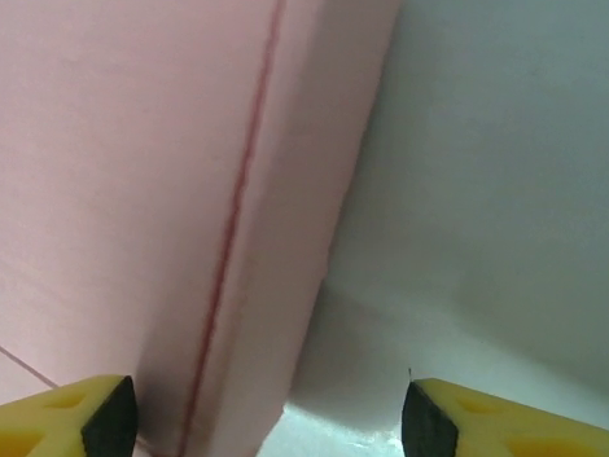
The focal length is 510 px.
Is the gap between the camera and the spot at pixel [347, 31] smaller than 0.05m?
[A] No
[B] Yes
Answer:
[A]
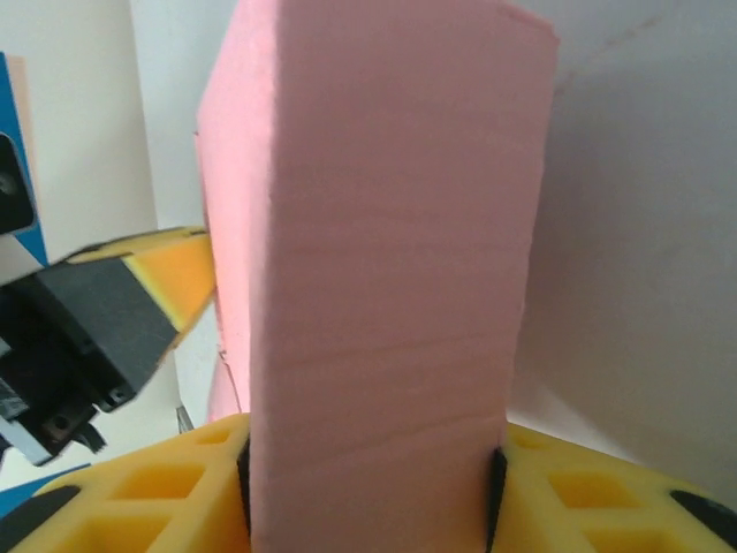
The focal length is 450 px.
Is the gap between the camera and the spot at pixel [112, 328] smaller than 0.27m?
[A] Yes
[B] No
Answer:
[A]
